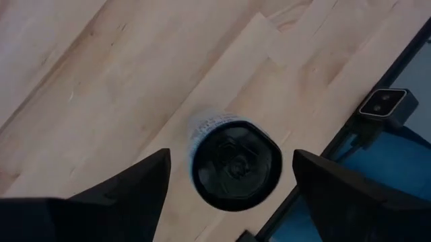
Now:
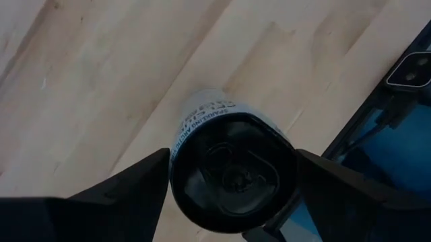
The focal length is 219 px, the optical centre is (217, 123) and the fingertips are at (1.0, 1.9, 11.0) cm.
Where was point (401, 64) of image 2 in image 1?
[371, 97]
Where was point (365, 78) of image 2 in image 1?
[342, 108]
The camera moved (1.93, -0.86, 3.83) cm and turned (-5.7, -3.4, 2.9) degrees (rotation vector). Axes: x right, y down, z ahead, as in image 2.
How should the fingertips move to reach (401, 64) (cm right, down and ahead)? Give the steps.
In image 1: (371, 97)
Lens distortion: small
With the camera's turn undone = (371, 97) rotated by (5.7, 3.4, -2.9) degrees = (392, 64)
Parallax in x = 392 - 401 = -9 px, too small to triangulate
Estimated depth ~ 25.6 cm
Right of the camera ~ 21.9 cm
Down from the camera ~ -7.0 cm
Offset = (right, down, depth) - fingertips = (21.9, -7.0, 25.6) - (1.0, 1.9, 11.0) = (20.9, -8.9, 14.6) cm
Would the fingertips close on that exact spot? no
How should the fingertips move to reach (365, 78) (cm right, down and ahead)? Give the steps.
In image 1: (342, 108)
Lens distortion: small
With the camera's turn undone = (342, 108) rotated by (5.7, 3.4, -2.9) degrees = (360, 78)
Parallax in x = 360 - 365 = -5 px, too small to triangulate
Estimated depth ~ 26.8 cm
Right of the camera ~ 18.4 cm
Down from the camera ~ -5.5 cm
Offset = (right, down, depth) - fingertips = (18.4, -5.5, 26.8) - (1.0, 1.9, 11.0) = (17.4, -7.4, 15.8) cm
Would the fingertips close on that exact spot? no
